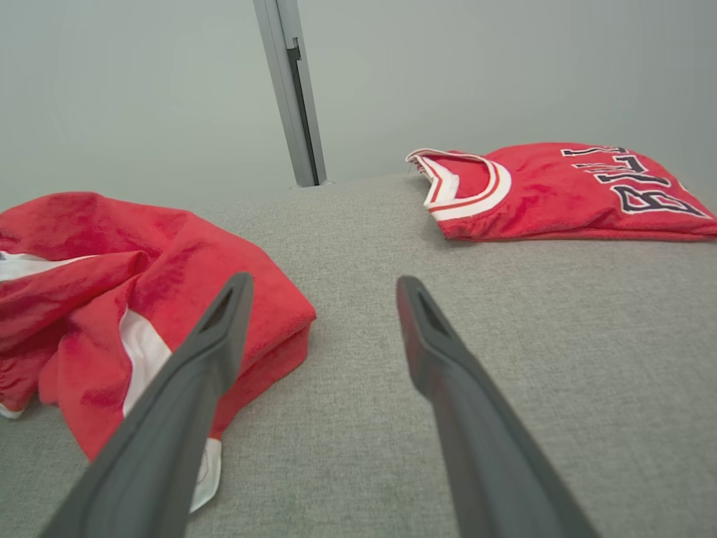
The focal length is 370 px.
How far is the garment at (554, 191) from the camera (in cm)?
30.3
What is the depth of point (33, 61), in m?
0.646
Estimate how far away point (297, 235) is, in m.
0.351
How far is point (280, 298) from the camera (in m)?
0.217
